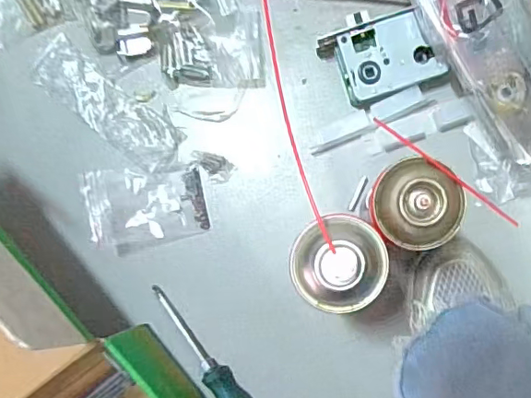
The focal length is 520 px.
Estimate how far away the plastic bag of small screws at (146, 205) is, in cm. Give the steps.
Endpoints: (86, 210), (208, 210)
Real size: about 11.2 cm
Size in the image = 208 - 86 = 122 px
Depth = focal length * real size / size in the image = 520 * 11.2 / 122 = 47.7 cm
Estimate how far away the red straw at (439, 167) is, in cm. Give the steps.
Endpoints: (375, 119), (518, 226)
Real size: about 11.9 cm
Size in the image = sqrt((518 - 375)^2 + (226 - 119)^2) = 179 px
Depth = focal length * real size / size in the image = 520 * 11.9 / 179 = 34.6 cm
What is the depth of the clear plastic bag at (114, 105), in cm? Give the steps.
Endpoints: (41, 50), (176, 160)
Real size: about 16.2 cm
Size in the image = sqrt((176 - 41)^2 + (160 - 50)^2) = 174 px
Depth = focal length * real size / size in the image = 520 * 16.2 / 174 = 48.4 cm
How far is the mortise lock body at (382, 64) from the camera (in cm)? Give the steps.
Endpoints: (323, 60), (411, 8)
Real size: about 9.4 cm
Size in the image = sqrt((411 - 323)^2 + (60 - 8)^2) = 102 px
Depth = focal length * real size / size in the image = 520 * 9.4 / 102 = 47.9 cm
